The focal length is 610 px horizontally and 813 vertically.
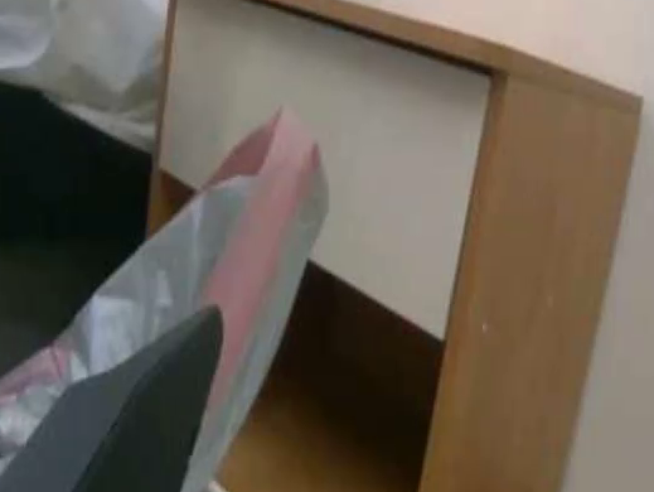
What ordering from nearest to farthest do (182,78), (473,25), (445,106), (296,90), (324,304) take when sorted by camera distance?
1. (445,106)
2. (296,90)
3. (182,78)
4. (473,25)
5. (324,304)

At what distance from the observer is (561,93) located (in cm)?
47.5

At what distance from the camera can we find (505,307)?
0.487 meters

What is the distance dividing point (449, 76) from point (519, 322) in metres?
0.188

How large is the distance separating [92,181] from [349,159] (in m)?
0.384

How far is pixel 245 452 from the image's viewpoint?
72.8 centimetres

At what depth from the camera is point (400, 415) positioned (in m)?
0.831

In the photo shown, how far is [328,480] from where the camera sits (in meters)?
0.701

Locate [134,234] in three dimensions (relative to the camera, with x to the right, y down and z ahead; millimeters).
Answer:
(-237, -12, 818)

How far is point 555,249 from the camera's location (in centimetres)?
54.1

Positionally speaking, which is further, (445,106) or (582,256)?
(582,256)

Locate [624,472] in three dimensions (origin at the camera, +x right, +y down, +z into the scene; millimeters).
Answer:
(349, 200, 676)

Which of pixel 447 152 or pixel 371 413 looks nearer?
pixel 447 152

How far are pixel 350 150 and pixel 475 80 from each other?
0.117 meters

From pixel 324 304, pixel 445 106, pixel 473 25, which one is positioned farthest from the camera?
pixel 324 304

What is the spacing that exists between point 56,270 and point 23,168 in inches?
4.38

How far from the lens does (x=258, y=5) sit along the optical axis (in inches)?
21.92

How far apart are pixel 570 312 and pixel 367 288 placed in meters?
0.252

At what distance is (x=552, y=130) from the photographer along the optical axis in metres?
0.477

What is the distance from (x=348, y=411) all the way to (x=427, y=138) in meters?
0.439

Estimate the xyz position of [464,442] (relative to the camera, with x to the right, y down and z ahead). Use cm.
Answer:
(11.7, 12.5, 50.9)

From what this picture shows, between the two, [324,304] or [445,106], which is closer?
[445,106]

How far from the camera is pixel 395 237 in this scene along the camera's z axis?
46.9 cm
